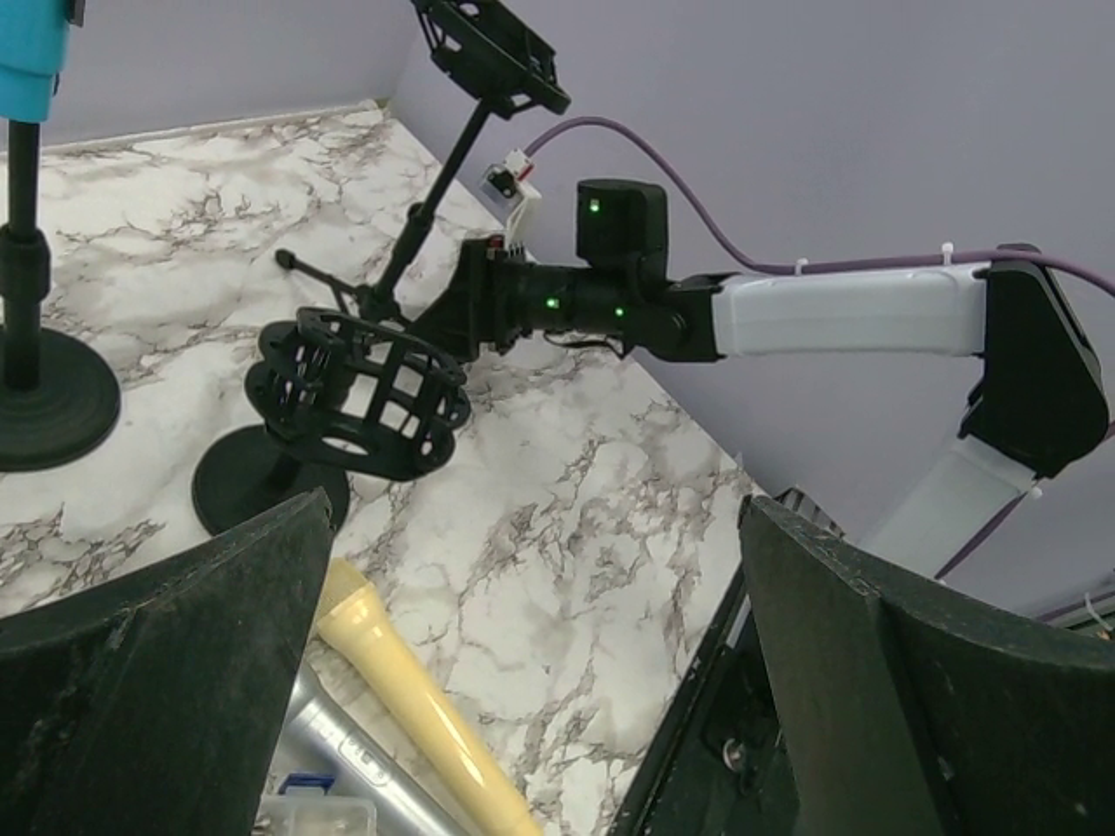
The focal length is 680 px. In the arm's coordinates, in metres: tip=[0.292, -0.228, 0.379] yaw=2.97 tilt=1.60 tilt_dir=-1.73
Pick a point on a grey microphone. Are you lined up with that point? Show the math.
Grey microphone: at (323, 739)
Where the gripper would land if it went straight down: (215, 830)
Offset right in the picture ≈ 0.041 m
Offset up in the picture ≈ 0.047 m
Picture right, in the arm's axes = (cos(yaw), sin(yaw)) = (cos(2.97), sin(2.97)) = (-0.985, 0.171)
Picture up, in the arm's axes = (-sin(yaw), cos(yaw)) = (-0.171, -0.985)
Move = offset right · picture right + offset up · picture up = 0.041 · (-0.985, 0.171) + 0.047 · (-0.171, -0.985) = (-0.048, -0.039) m
New position = tip + move = (0.292, -0.228) + (-0.048, -0.039) = (0.244, -0.267) m
Distance to move = √((-0.048)² + (-0.039)²) = 0.062 m
Lined up (within 0.02 m)? 0.062 ≥ 0.02, so no
